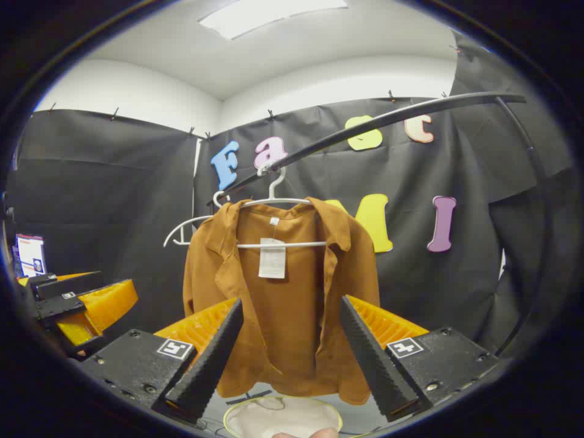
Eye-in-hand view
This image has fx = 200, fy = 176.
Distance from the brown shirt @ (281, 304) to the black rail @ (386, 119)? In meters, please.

0.410 m

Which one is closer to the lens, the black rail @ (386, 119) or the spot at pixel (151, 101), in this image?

The black rail @ (386, 119)

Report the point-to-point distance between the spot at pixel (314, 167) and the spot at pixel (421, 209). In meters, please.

0.624 m

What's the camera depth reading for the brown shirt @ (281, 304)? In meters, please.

0.361 m

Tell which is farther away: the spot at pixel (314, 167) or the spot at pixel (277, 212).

The spot at pixel (314, 167)

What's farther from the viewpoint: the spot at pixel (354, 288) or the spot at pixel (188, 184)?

The spot at pixel (188, 184)

